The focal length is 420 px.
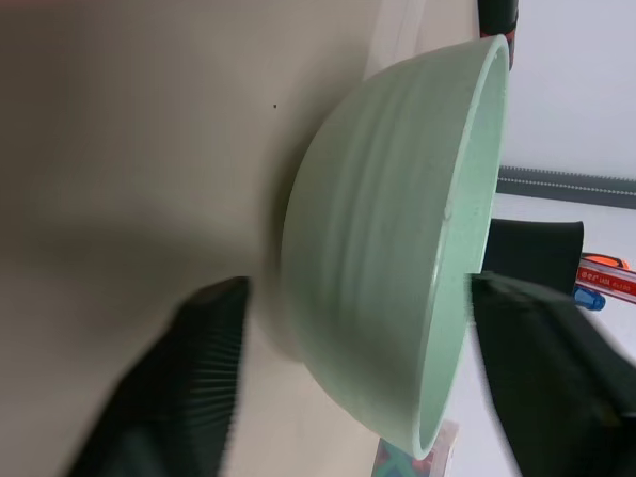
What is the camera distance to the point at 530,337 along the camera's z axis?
71 millimetres

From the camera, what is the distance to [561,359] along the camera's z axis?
6.4cm

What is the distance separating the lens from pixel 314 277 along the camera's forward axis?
11.2 cm

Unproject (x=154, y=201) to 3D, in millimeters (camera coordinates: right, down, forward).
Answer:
(-35, -8, 91)

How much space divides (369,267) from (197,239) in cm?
4.3

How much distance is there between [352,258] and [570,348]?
0.050 metres

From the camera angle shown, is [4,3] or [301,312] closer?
[4,3]

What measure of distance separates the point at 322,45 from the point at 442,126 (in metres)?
0.062

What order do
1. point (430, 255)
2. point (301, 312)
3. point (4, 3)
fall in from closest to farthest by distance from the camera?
point (4, 3)
point (430, 255)
point (301, 312)

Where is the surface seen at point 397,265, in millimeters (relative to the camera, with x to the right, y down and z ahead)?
(18, 6, 96)

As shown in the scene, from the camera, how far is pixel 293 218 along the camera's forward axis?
0.118 meters

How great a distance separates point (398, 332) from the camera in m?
0.096

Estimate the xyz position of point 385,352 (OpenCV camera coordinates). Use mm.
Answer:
(16, 27, 100)

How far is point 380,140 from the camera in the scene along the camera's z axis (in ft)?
0.342

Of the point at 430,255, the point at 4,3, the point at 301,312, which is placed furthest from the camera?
the point at 301,312

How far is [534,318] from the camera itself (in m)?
0.072

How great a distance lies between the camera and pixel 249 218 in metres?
0.123

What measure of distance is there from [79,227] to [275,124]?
0.064 metres

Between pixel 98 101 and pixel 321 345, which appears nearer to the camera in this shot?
pixel 98 101

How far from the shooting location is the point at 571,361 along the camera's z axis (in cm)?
6.3

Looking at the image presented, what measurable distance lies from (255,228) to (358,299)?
4.1 centimetres

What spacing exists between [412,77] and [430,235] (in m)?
0.046

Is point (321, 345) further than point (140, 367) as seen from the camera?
Yes
